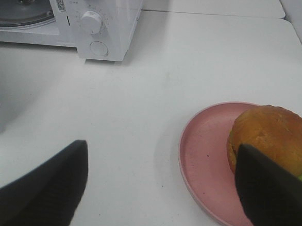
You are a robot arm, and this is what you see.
1. The gripper needs to line up with the pink plate at [203, 156]; what side-to-side move does that take?
(a) right 2.5 in
(b) left 2.5 in
a
2. Measure the gap from the fingertips to the burger at [272, 140].
(a) 8.6 in
(b) 14.9 in
a
3. How far forward is the pink plate at [203, 156], measured from the fingertips along where the gripper points?
(a) 9.0 in
(b) 6.1 in
(c) 4.2 in
(d) 2.9 in
a
